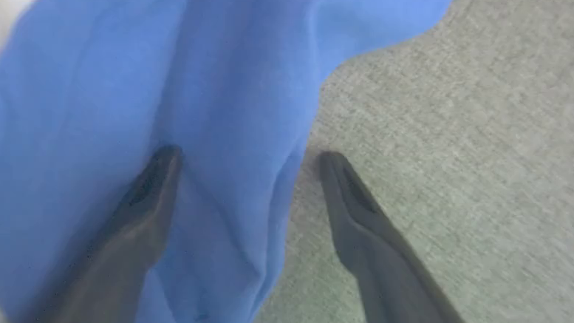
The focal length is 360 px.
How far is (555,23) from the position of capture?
100mm

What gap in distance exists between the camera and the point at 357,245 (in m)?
0.083

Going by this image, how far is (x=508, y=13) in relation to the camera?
99 millimetres

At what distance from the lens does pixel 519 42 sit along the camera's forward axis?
10.0 cm

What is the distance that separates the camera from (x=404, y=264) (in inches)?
2.97

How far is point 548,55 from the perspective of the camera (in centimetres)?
10.1

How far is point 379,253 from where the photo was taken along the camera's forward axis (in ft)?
0.258
